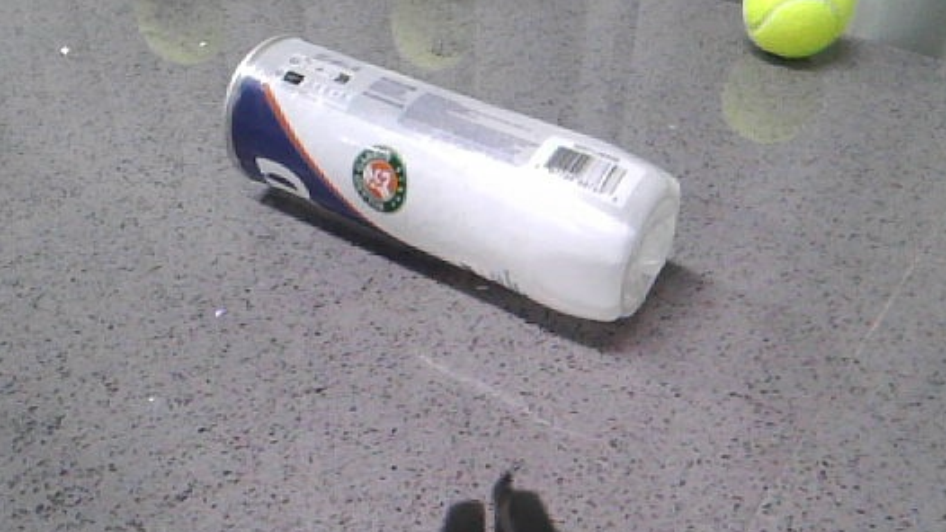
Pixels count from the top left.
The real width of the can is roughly 6.9 cm.
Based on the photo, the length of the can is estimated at 21.6 cm.
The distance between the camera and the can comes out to 35.4 cm.
